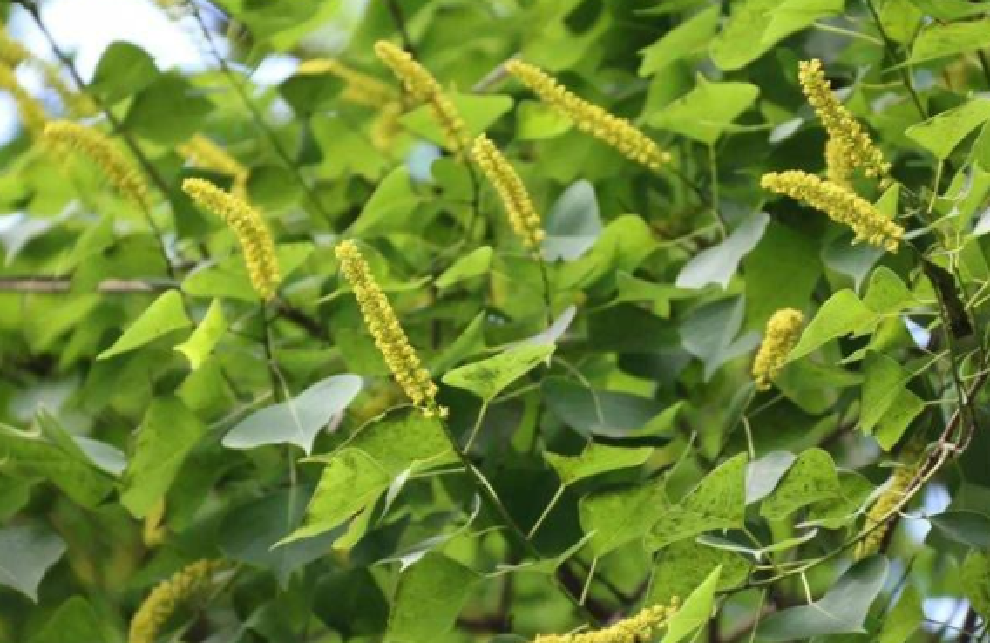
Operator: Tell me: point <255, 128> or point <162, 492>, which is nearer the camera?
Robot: Point <162, 492>
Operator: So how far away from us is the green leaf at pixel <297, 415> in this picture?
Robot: Roughly 102.8 centimeters
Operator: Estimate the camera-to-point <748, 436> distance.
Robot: Roughly 107.4 centimeters
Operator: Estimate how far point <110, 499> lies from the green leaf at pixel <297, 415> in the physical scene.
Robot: Roughly 12.1 centimeters
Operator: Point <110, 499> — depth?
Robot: Roughly 111.2 centimeters
